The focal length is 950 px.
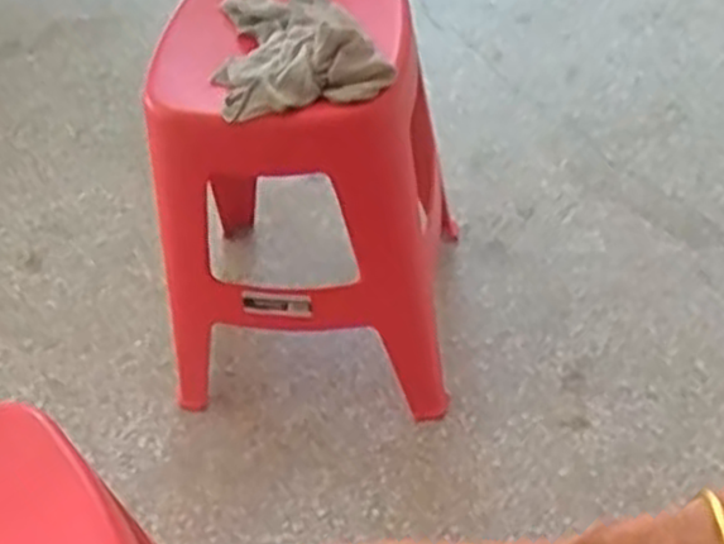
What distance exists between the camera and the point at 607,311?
143.6 centimetres

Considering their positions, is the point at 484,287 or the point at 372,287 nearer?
the point at 372,287

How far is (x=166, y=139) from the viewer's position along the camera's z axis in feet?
3.47

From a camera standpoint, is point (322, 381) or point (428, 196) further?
point (322, 381)

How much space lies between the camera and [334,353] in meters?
1.46

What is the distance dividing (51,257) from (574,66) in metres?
1.07

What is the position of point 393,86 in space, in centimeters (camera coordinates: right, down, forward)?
(3.4, -20.3, 104.4)

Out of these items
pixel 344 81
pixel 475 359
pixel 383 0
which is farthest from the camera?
pixel 475 359

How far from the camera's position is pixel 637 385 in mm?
1339

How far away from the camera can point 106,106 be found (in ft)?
6.57

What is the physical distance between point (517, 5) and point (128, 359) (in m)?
1.19

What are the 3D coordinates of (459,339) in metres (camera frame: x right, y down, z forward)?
(0.146, 0.102, 1.433)

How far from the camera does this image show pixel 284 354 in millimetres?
1468

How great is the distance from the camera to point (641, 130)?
174.6 cm

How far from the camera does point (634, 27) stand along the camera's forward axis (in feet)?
6.51

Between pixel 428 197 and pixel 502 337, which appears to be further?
pixel 502 337

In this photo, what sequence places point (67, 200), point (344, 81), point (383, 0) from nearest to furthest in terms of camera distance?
point (344, 81) < point (383, 0) < point (67, 200)

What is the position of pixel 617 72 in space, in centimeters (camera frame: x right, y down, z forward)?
(50.2, -39.1, 188.4)

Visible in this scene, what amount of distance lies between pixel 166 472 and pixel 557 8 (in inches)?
53.03

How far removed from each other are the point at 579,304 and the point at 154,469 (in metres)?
0.68

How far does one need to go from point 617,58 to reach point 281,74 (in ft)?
3.54

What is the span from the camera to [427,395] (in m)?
1.32

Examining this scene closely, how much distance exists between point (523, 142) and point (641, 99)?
25.9 centimetres
